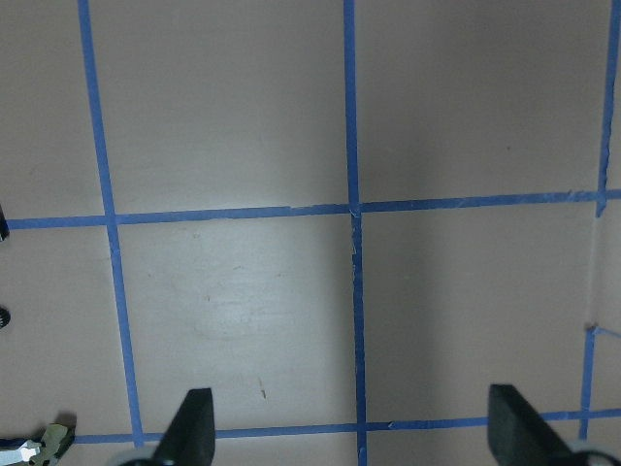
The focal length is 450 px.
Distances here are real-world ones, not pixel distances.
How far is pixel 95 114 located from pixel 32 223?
127 mm

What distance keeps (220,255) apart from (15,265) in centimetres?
20.7

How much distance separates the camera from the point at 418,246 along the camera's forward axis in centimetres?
45.0

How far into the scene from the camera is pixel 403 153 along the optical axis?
433 mm

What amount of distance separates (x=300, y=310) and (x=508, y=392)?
0.336m

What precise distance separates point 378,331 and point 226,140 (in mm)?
246

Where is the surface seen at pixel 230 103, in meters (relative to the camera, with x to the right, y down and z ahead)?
(-0.078, -0.124, 0.423)

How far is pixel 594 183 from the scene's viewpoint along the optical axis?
440 millimetres

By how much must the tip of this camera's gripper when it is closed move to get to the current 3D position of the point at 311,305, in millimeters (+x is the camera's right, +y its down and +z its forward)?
(-14, 15, 301)

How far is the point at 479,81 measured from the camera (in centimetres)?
42.1

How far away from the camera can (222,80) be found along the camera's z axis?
41.9 cm

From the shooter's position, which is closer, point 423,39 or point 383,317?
point 423,39

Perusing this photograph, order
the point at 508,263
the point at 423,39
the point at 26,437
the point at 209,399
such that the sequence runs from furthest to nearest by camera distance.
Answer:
the point at 26,437 → the point at 508,263 → the point at 423,39 → the point at 209,399

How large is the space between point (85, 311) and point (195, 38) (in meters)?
0.290

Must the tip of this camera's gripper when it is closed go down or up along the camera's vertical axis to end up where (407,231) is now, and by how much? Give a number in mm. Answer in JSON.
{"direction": "up", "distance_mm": 61}

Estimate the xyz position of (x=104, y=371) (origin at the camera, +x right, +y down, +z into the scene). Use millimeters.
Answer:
(-219, 143, 472)

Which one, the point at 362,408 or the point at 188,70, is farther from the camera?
the point at 362,408

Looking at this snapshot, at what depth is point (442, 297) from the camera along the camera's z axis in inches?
18.13

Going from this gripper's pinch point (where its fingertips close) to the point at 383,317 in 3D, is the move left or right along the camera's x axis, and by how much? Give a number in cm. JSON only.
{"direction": "right", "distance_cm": 6.0}

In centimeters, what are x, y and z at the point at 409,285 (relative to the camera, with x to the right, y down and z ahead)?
(9.8, 5.2, 45.8)

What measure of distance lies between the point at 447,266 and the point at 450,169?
9.7cm

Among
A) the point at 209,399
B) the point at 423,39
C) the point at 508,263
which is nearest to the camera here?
the point at 209,399

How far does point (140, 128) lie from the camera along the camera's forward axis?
1.401ft

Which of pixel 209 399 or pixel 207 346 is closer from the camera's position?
pixel 209 399

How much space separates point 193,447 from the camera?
122 millimetres

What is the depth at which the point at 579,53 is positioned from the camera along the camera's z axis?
1.369ft

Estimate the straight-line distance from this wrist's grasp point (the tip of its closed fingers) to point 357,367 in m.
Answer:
0.326
